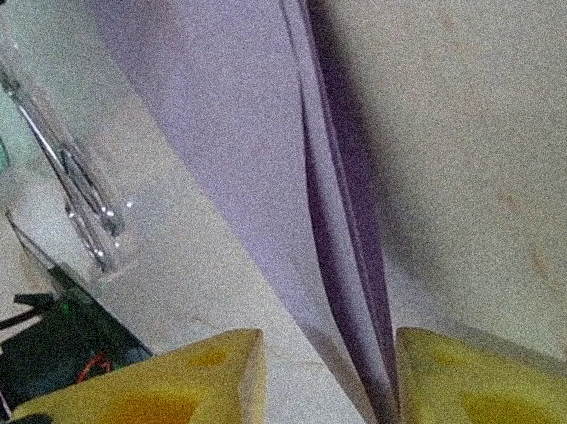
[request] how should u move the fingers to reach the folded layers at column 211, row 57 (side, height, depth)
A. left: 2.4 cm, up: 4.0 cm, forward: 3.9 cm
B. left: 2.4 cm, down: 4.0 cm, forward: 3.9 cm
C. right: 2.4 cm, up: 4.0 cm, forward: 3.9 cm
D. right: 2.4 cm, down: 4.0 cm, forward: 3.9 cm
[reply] A. left: 2.4 cm, up: 4.0 cm, forward: 3.9 cm
